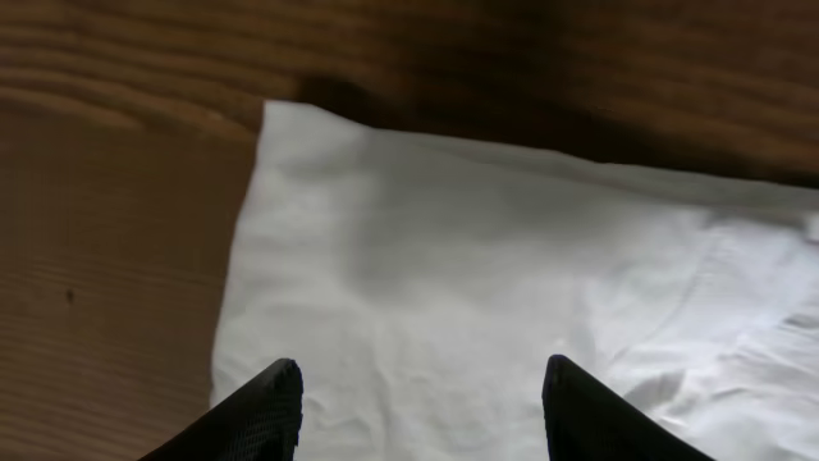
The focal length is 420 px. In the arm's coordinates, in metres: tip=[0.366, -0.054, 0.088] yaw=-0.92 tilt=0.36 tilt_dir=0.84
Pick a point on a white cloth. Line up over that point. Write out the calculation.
White cloth: pixel (444, 258)
Going straight down, the gripper lands at: (421, 305)
Offset right in the image ≈ 0.008 m
Offset up in the image ≈ 0.019 m
Image right, in the arm's axes = (cos(yaw), sin(yaw)) = (cos(-0.92), sin(-0.92)) = (0.606, -0.796)
Image up, in the arm's axes = (-sin(yaw), cos(yaw)) = (0.796, 0.606)
Move = offset right * image right + offset up * image up = 0.008 * (0.606, -0.796) + 0.019 * (0.796, 0.606) = (0.020, 0.005) m
Target = tip + move = (0.366, -0.054) + (0.020, 0.005) = (0.386, -0.049) m
Distance to move = sqrt(0.020^2 + 0.005^2) = 0.021 m
Lined up to begin with (within 0.02 m)? 0.021 >= 0.02, so no
